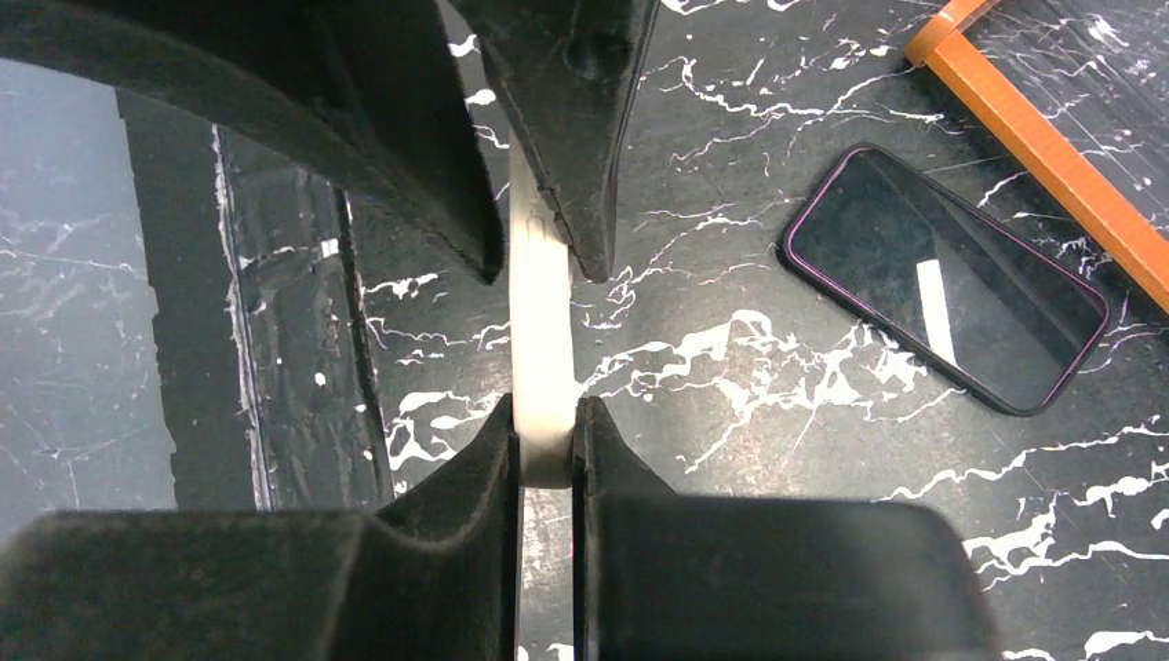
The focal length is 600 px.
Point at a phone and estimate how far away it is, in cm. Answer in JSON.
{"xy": [944, 276], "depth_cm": 29.4}
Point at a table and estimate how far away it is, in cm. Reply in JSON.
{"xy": [757, 413], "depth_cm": 30.8}
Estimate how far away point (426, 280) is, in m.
0.331
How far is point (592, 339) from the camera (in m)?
0.319
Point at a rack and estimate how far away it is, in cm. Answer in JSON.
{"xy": [1049, 145], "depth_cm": 28.0}
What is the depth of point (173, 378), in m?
0.341
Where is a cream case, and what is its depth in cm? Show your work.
Pixel: (539, 318)
Endpoints: (511, 319), (570, 317)
Apparent span = √((570 − 511)² + (319 − 317)²) = 59 px
Real span ≈ 1.2 cm
Depth = focal length × real span / apparent span = 600 × 1.2 / 59 = 12.2 cm
